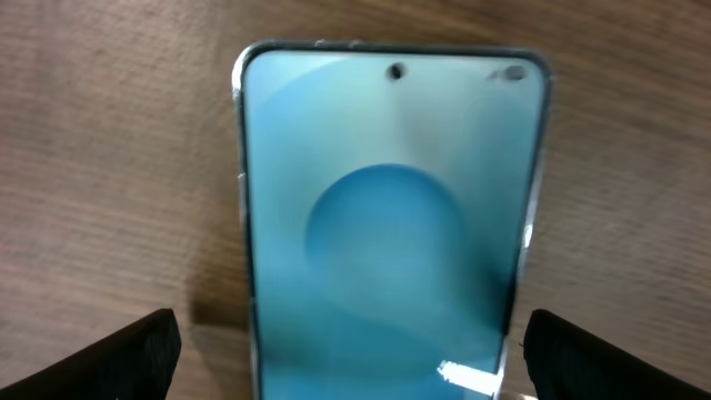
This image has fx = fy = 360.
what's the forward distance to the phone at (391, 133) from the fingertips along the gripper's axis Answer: 1.0 centimetres ahead.
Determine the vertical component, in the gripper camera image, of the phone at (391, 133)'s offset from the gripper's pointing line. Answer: Go 5.0 centimetres up.
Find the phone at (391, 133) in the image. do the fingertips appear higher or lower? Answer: In the image, the fingertips appear lower than the phone at (391, 133).
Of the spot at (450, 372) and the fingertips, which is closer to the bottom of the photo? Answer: The spot at (450, 372) is nearer the bottom of the photo than the fingertips.
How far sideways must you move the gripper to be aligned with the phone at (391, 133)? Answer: About 0.9 centimetres to the right.
